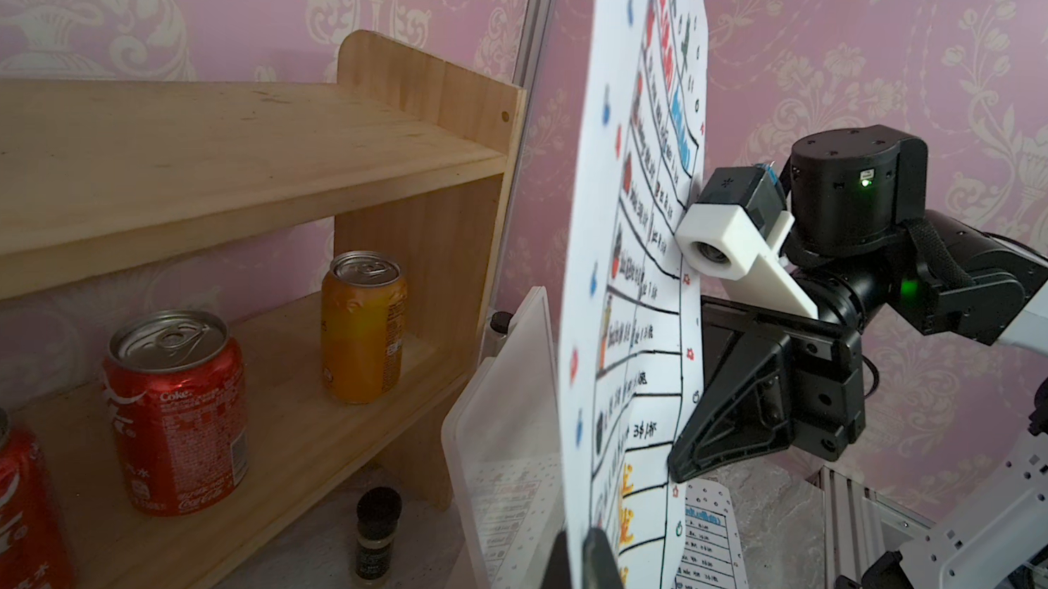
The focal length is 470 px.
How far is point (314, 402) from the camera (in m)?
0.406
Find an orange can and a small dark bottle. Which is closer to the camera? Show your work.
Orange can: at (363, 296), depth ≈ 36.7 cm
Small dark bottle: at (382, 504), depth ≈ 46.8 cm
Compare the depths: 36.7 < 46.8
Closer: orange can
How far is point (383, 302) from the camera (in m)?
0.376
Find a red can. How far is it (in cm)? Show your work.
Location: (175, 361)
Edges: (169, 311), (182, 513)
Apparent span = √((182 − 169)² + (513 − 311)²) = 202 px
Physical span ≈ 11.9 cm
Depth = focal length × physical span ÷ apparent span = 470 × 11.9 ÷ 202 = 27.7 cm
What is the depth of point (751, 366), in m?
0.247
